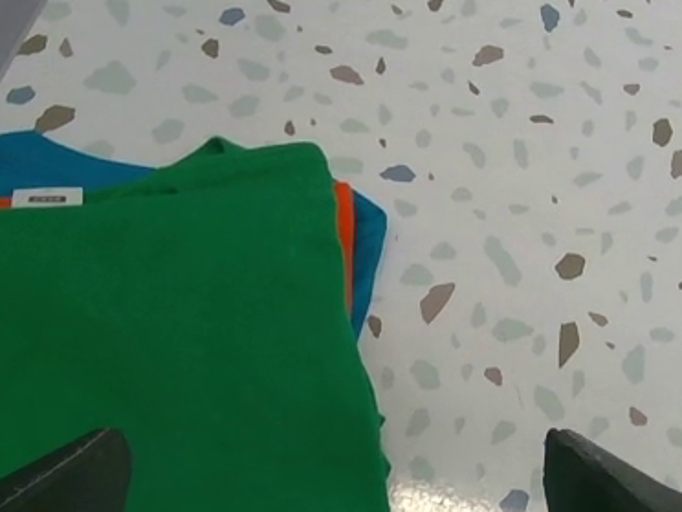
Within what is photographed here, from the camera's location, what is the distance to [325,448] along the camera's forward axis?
289 mm

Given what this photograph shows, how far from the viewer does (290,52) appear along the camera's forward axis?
446mm

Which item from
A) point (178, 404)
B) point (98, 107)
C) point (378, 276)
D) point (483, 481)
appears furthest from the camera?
point (98, 107)

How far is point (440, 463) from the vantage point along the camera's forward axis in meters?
0.348

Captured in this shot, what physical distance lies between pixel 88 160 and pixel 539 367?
0.270 metres

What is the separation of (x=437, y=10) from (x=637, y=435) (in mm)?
285

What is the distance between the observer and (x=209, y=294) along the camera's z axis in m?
0.303

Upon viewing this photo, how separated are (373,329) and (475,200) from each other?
98 mm

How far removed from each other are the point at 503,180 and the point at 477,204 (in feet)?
0.074

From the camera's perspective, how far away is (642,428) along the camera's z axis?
35.9 centimetres

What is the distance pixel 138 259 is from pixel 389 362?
13.8 cm

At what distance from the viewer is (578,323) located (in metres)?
0.381

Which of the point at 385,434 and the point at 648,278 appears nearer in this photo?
the point at 385,434

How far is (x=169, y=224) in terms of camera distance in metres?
0.312

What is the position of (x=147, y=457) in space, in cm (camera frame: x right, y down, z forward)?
(-7.7, 8.0, 28.2)

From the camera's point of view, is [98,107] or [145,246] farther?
[98,107]

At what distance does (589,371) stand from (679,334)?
0.189ft

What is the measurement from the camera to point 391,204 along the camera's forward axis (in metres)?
0.406

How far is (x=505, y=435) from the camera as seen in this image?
0.355m

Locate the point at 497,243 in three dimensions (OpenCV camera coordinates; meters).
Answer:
(0.088, -0.007, 0.399)

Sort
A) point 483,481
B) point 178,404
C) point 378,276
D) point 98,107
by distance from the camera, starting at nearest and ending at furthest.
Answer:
point 178,404, point 483,481, point 378,276, point 98,107

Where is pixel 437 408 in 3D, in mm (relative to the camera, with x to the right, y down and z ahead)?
(49, 78, 359)
